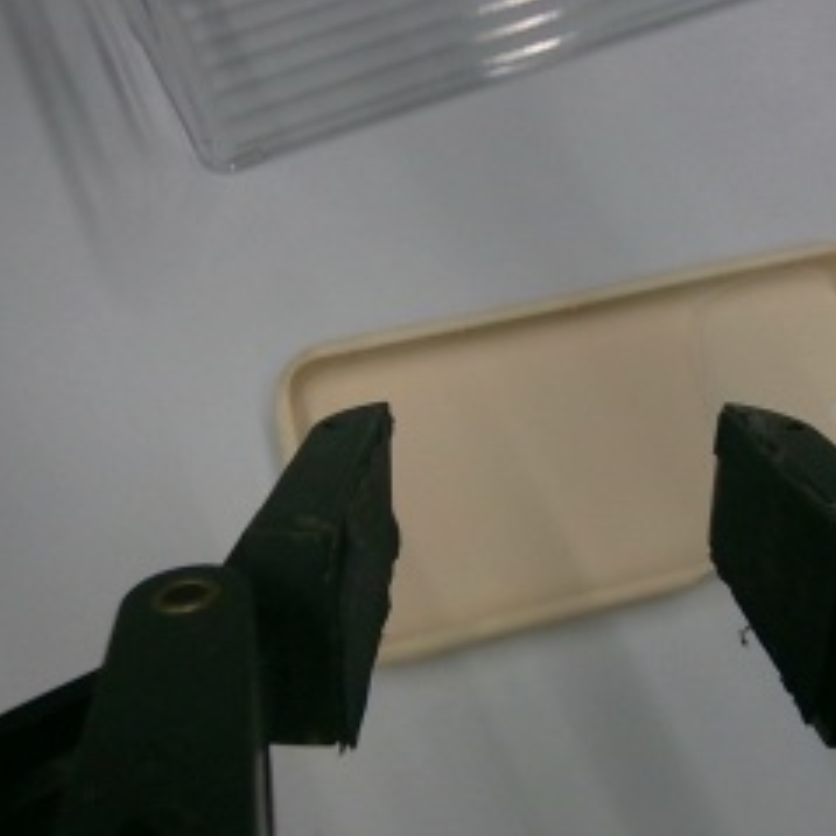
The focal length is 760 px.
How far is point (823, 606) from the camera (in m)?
0.074
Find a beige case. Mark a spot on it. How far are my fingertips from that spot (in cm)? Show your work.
Where the fingertips would meet: at (548, 459), depth ≈ 11.2 cm
Beige case: at (557, 393), depth ≈ 20.4 cm
Ahead = object depth − fingertip depth = 20.4 − 11.2 = 9.2 cm
Right of the fingertips ≈ 1.0 cm
Down from the fingertips ≈ -1.2 cm
Distance = √(ahead² + right² + down²) = √(9.2² + 1.0² + (-1.2)²) = 9.3 cm
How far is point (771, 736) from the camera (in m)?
0.178
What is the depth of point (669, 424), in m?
0.202
